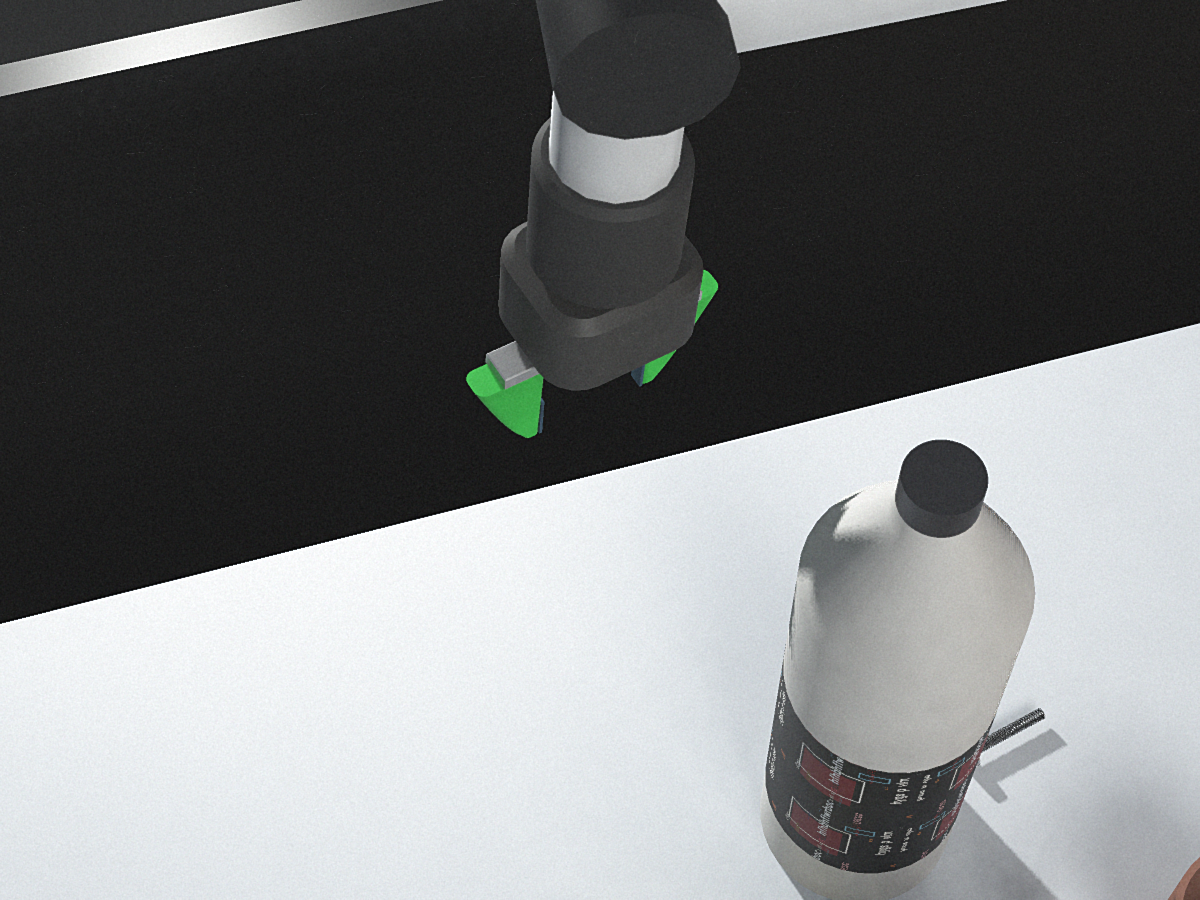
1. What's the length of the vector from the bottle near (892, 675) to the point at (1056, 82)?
About 63.9 cm.
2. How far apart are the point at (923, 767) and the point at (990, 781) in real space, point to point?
About 17.7 cm.
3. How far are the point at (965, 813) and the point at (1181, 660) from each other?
About 13.5 cm.
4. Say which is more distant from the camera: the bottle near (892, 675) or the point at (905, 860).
The point at (905, 860).
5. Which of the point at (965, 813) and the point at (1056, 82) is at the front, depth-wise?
The point at (965, 813).
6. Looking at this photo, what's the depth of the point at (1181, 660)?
About 105.0 cm.
